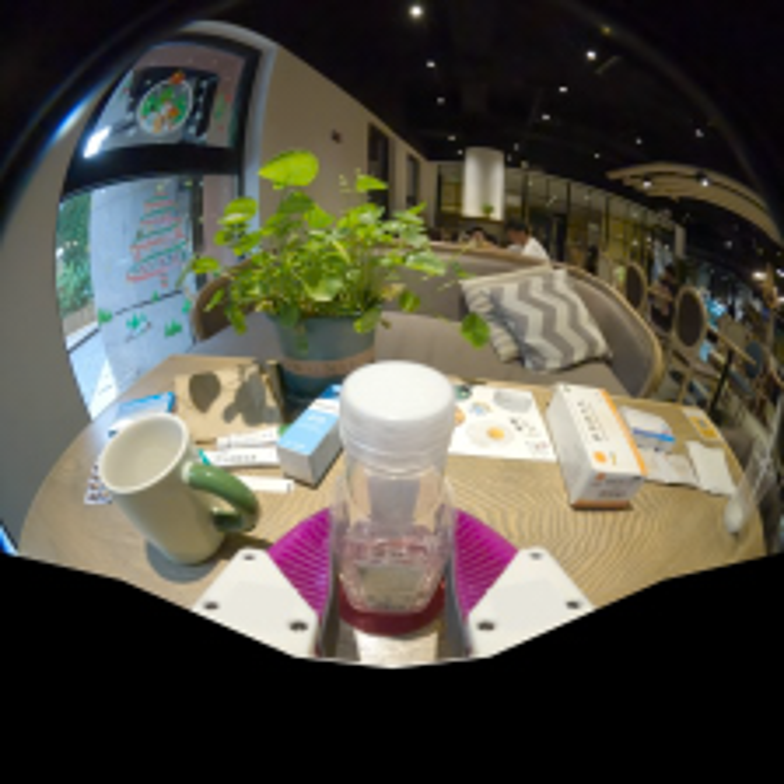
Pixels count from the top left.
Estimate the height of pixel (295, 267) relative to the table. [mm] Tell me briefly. Its height is 172 millimetres.
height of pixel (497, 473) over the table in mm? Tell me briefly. It's 0 millimetres up.
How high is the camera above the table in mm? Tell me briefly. The camera is at 218 millimetres.
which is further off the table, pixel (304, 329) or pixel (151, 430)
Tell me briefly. It's pixel (304, 329).
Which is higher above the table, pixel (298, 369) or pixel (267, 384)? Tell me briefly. It's pixel (298, 369).
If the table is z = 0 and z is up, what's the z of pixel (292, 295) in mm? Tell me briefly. It's 145 millimetres up.
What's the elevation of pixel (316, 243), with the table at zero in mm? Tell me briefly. Its height is 197 millimetres.
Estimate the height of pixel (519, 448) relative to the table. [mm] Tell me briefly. Its height is 0 millimetres.
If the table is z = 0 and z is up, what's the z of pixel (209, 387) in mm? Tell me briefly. It's 38 millimetres up.
